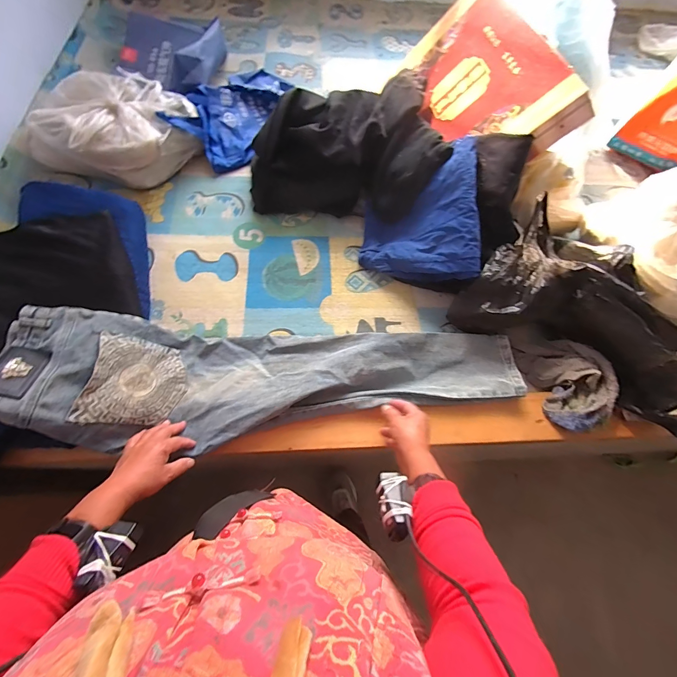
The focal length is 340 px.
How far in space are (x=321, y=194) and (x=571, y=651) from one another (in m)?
1.750

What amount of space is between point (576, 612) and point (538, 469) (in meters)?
0.476

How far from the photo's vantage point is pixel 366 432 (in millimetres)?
650

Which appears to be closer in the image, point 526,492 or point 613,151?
point 613,151

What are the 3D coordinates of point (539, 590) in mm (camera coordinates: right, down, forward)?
(764, 950, 1370)

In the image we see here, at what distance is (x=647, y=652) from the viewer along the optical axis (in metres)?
1.222

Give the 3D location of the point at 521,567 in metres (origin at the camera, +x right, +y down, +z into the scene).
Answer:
(0.718, 0.888, 1.405)

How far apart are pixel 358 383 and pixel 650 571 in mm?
1467

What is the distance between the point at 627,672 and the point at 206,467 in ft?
5.049

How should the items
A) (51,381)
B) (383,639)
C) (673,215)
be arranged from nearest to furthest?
(383,639) → (51,381) → (673,215)

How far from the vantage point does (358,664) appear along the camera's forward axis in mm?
202

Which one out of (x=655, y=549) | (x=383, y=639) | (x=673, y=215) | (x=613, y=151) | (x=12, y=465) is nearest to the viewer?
(x=383, y=639)

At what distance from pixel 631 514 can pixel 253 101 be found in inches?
79.24

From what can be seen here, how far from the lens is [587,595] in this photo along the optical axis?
1.323 metres

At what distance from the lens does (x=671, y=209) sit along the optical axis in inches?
27.36

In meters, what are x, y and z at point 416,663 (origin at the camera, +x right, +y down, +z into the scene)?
(0.044, 0.185, 0.208)

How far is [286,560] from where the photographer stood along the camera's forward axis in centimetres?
28.1

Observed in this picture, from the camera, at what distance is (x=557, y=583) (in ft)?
4.460

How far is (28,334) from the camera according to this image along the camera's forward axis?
0.535 metres

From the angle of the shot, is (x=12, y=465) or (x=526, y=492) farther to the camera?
(x=526, y=492)

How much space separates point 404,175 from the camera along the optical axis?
754mm

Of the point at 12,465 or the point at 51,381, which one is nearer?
the point at 51,381

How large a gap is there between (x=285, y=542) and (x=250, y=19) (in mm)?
1692
